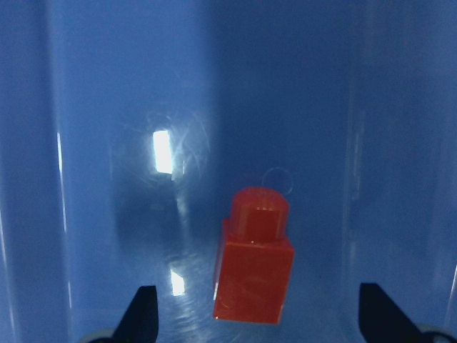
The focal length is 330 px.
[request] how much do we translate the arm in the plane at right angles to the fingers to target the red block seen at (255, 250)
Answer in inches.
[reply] 0.1 inches left and 1.0 inches up
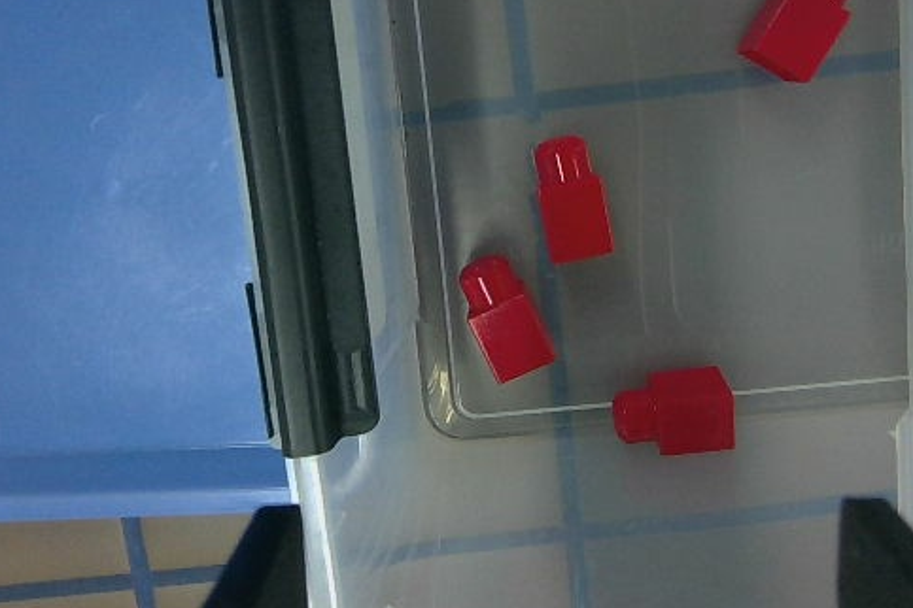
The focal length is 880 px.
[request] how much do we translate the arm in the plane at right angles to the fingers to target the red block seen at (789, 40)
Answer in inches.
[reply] 4.6 inches right and 4.1 inches up
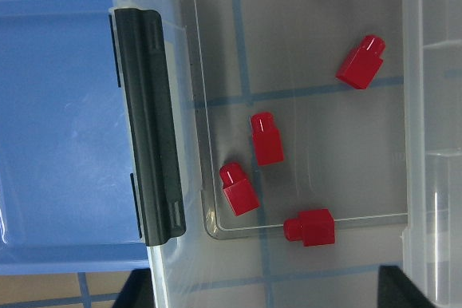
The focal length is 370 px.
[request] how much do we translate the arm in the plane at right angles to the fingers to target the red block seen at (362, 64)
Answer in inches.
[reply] 4.9 inches right and 4.5 inches up
